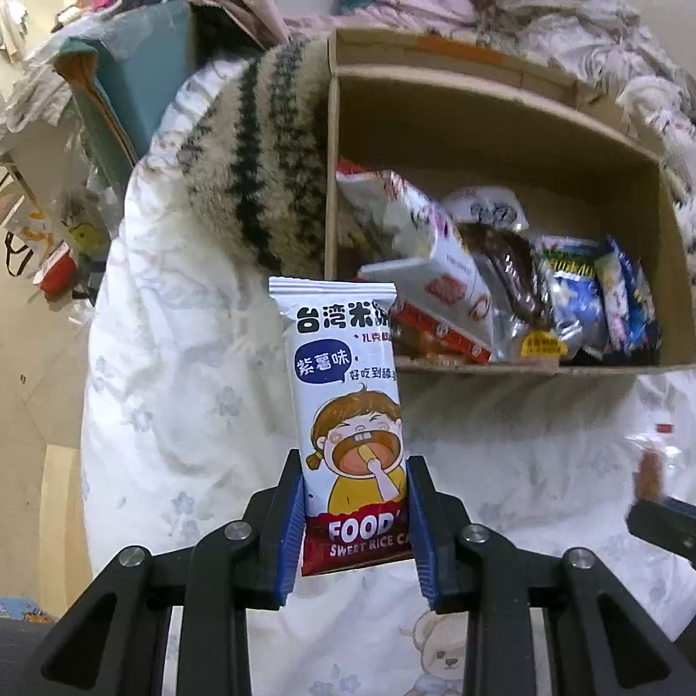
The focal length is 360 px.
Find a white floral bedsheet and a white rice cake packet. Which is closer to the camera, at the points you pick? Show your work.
White floral bedsheet: at (190, 420), depth ≈ 23.0 cm
White rice cake packet: at (347, 420), depth ≈ 10.3 cm
Compare the depths: 10.3 < 23.0
Closer to the camera: white rice cake packet
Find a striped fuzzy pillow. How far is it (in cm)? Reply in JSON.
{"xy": [260, 158], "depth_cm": 23.8}
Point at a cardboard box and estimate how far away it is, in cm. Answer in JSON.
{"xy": [499, 140], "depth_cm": 22.0}
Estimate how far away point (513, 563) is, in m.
0.065
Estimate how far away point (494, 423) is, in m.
0.243
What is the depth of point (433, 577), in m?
0.069
